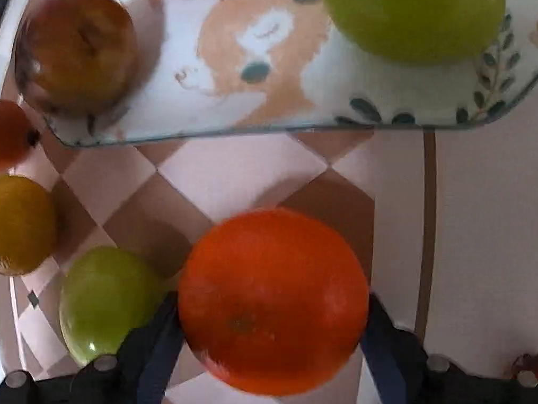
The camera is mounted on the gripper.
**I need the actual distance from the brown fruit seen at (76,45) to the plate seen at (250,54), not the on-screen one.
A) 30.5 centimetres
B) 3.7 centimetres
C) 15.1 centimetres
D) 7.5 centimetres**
D) 7.5 centimetres

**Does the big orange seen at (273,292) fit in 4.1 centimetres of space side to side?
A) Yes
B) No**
B) No

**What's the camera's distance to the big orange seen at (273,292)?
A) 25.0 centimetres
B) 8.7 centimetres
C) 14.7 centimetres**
B) 8.7 centimetres

